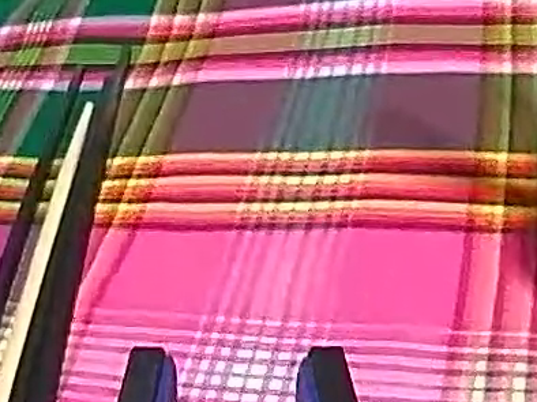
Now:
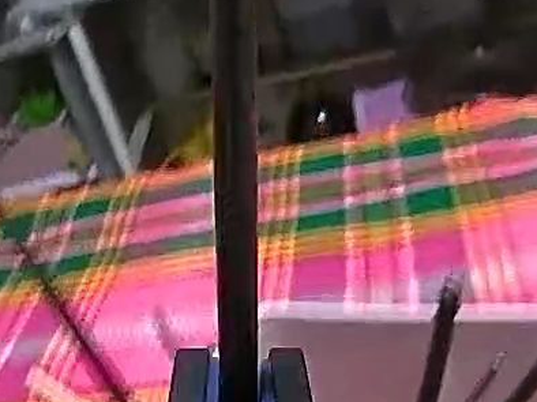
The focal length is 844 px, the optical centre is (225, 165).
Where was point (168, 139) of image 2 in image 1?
out of view
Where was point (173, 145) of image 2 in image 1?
out of view
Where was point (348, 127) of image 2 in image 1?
out of view
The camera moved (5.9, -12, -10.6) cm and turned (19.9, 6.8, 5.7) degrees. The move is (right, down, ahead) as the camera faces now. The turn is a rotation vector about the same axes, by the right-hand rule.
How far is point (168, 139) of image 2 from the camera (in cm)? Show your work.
Match in image 1: out of view, so can't triangulate
Depth by eye: about 171.9 cm
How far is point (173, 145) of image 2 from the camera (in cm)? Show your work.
Match in image 1: out of view, so can't triangulate
Depth by eye: about 173.1 cm
